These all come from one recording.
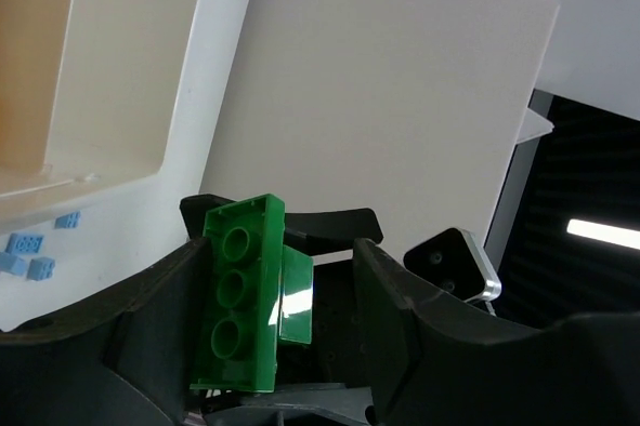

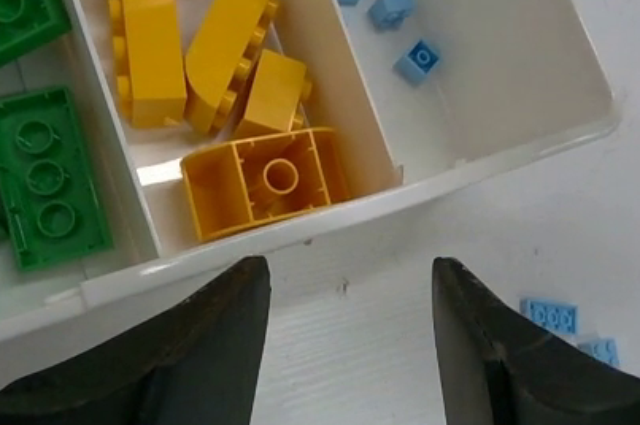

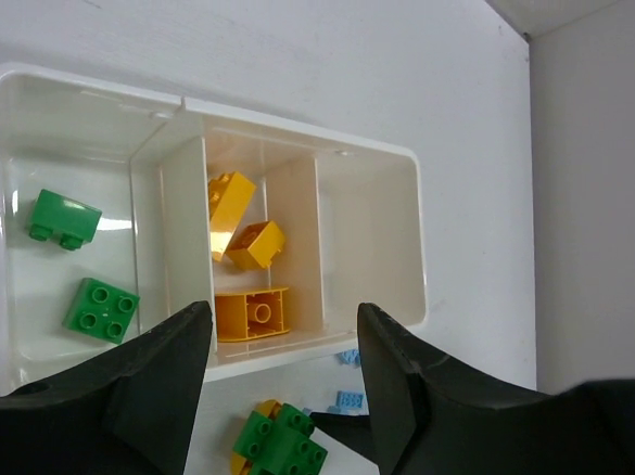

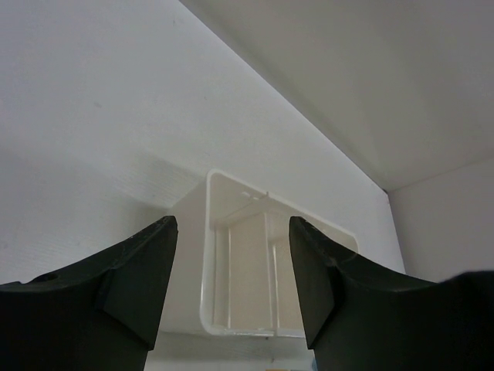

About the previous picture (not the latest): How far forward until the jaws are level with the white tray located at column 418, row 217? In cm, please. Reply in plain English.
The white tray located at column 418, row 217: 16 centimeters.
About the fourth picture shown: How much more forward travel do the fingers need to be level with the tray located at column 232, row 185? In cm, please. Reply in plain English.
11 centimeters ahead.
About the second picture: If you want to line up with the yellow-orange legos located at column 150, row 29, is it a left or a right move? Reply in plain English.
It's left for the yellow-orange legos located at column 150, row 29.
